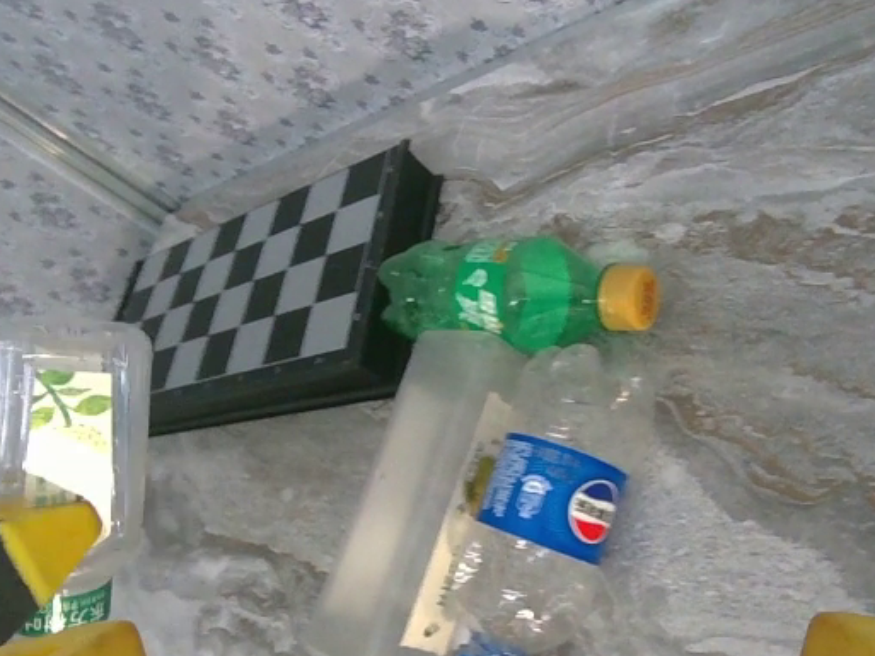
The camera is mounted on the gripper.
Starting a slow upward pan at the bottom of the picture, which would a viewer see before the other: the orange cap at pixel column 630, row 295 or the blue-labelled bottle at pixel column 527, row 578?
the blue-labelled bottle
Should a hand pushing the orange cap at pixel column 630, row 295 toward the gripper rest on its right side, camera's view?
yes
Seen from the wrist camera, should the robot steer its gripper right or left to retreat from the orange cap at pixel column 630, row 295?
left
